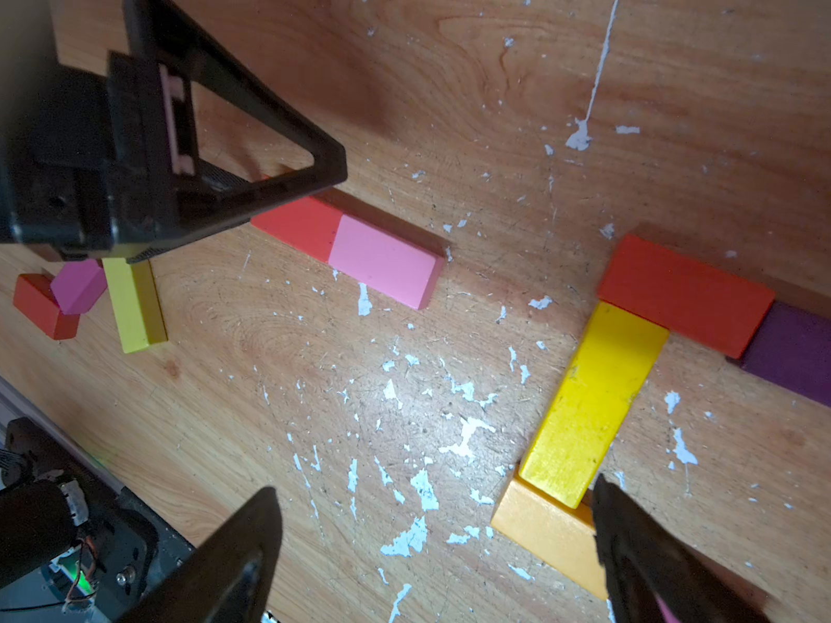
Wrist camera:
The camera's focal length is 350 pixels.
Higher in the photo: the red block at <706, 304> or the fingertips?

the red block at <706, 304>

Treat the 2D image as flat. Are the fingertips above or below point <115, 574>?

above

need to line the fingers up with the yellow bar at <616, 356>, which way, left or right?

right

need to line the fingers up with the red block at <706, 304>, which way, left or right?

right

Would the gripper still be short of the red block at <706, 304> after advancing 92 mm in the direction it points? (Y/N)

N

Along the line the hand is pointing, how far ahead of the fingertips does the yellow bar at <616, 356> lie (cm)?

7

